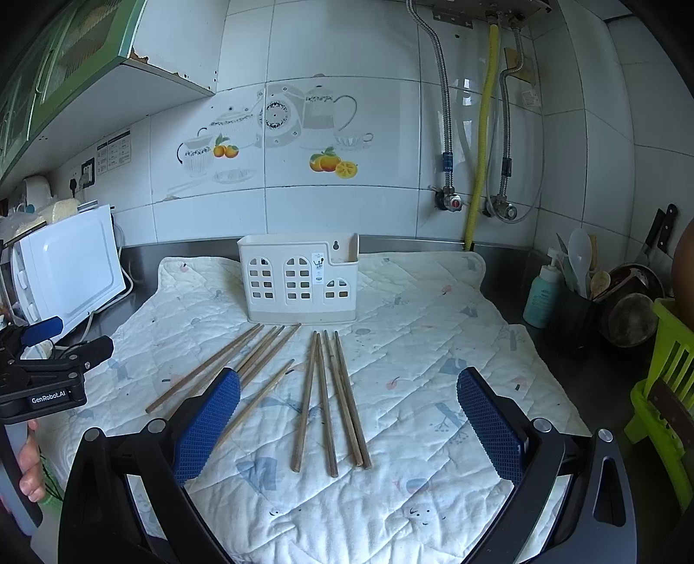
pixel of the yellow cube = No yellow cube in view
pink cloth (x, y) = Pink cloth not visible
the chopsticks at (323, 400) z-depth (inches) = 11
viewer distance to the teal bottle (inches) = 17
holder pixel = (299, 281)
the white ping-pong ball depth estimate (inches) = Can't see any white ping-pong ball
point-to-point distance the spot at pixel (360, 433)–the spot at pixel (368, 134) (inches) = 21
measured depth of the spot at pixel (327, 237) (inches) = 18
